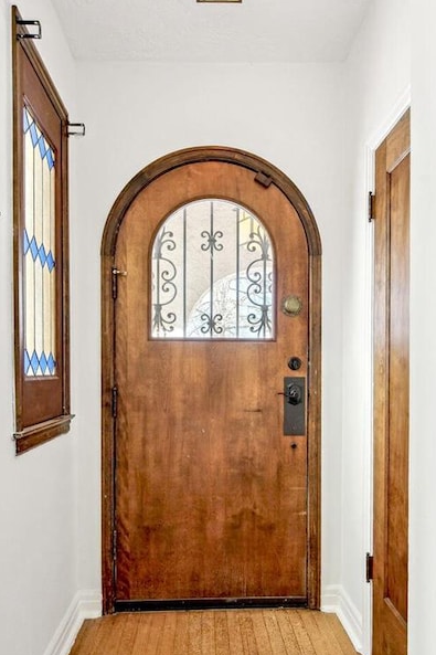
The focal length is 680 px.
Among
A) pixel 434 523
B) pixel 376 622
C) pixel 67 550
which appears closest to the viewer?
pixel 434 523

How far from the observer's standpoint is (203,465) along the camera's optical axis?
304 cm

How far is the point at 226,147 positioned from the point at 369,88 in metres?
0.70

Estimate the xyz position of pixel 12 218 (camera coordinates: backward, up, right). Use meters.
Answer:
(-2.05, 0.32, -0.61)

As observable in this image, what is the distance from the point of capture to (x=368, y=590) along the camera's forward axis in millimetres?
2518

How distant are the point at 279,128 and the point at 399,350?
53.8 inches

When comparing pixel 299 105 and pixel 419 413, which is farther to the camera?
pixel 299 105

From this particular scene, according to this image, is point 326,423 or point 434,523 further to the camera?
point 326,423

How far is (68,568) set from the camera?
2.81 metres

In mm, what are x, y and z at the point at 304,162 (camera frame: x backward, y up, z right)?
(-3161, 741, 392)

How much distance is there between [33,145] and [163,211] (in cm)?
83

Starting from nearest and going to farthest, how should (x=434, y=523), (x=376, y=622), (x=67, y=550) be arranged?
(x=434, y=523) → (x=376, y=622) → (x=67, y=550)

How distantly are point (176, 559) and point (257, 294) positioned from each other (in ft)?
4.14

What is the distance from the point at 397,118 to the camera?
233 centimetres

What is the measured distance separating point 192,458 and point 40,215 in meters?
1.25

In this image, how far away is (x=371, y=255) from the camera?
106 inches

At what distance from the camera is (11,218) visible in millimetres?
2038

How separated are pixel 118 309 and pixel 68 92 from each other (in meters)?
0.94

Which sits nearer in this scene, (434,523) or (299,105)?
(434,523)

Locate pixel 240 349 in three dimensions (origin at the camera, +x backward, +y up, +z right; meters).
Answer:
(-3.08, -0.10, 0.10)

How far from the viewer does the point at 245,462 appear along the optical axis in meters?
3.05

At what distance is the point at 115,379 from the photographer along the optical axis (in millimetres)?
3066

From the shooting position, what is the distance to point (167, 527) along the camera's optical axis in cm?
301
